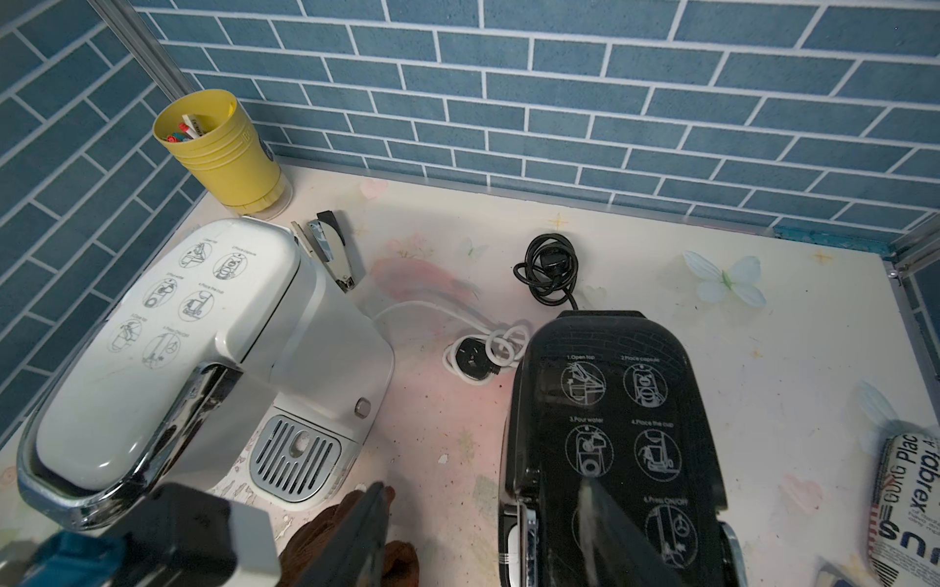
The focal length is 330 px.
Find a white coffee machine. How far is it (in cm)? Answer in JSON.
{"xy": [236, 331], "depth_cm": 22.0}
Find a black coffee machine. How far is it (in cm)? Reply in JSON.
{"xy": [608, 435], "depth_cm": 16.5}
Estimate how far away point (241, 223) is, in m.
0.261
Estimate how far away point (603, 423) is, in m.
0.168
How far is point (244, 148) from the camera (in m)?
0.494
